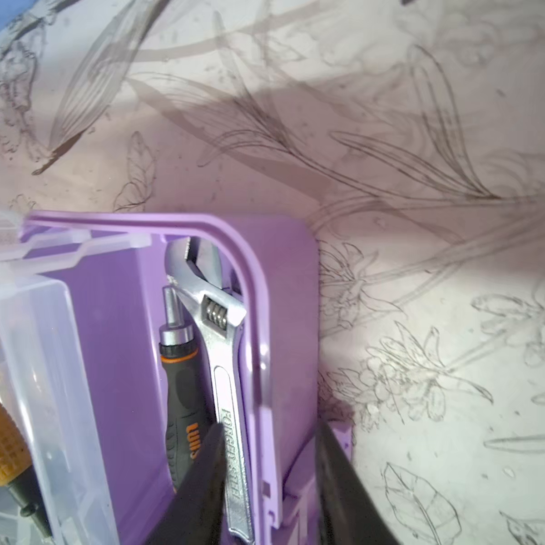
Which direction and how far sideways to align the fingertips with the wrench at x=227, y=340 (inches)? -> Looks like 0.8 inches to the left.
If the hand keeps moving straight where it points, how far until the fingertips are level with the wrench at x=227, y=340 (inches)? -> Roughly 1.9 inches ahead of the tips.
